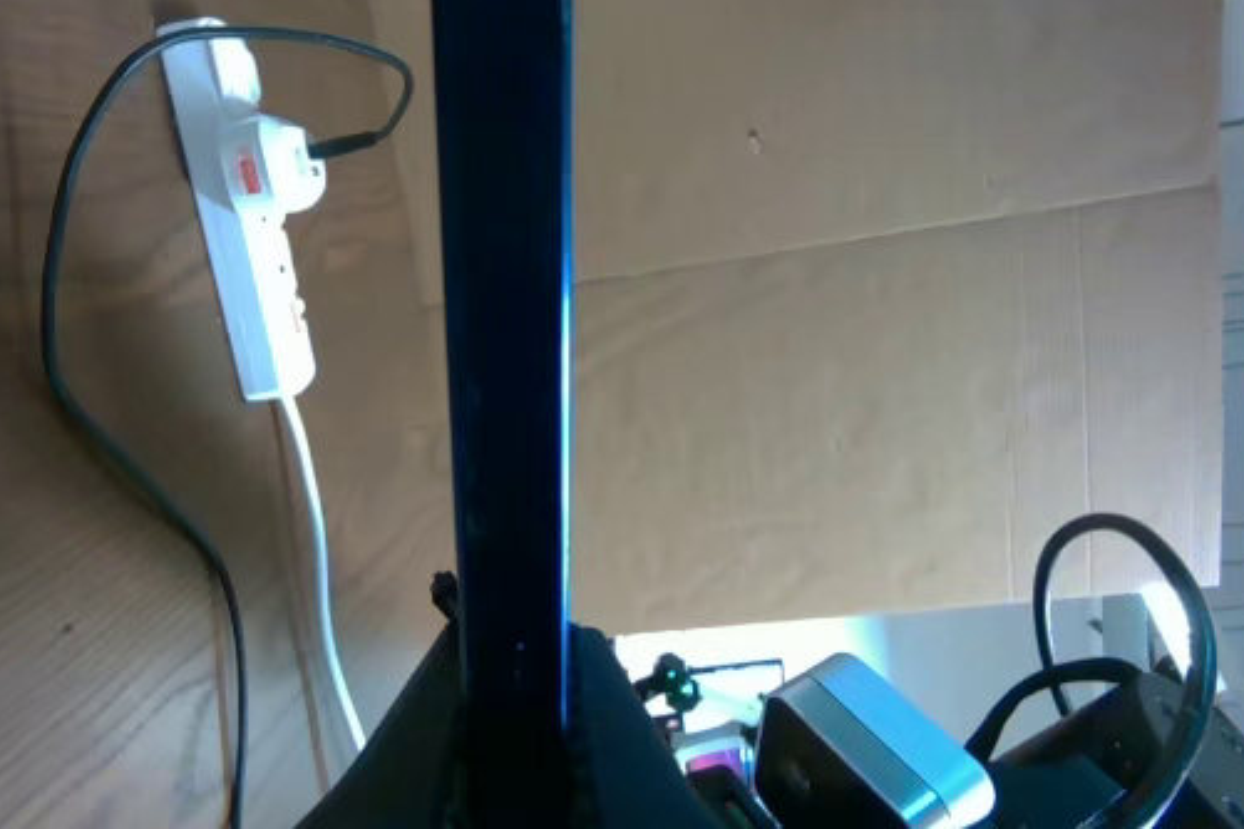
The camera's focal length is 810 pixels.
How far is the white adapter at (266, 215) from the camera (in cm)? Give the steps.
Real size ≈ 19.4 cm
Edge pixels: (224, 41), (308, 383)
Size in pixels = sqrt((308 - 224)^2 + (383 - 41)^2) = 352 px
Distance = focal length * real size / size in pixels = 810 * 19.4 / 352 = 44.6 cm
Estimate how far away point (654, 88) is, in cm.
82.2
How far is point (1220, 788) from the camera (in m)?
0.206
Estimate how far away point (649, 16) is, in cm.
80.6
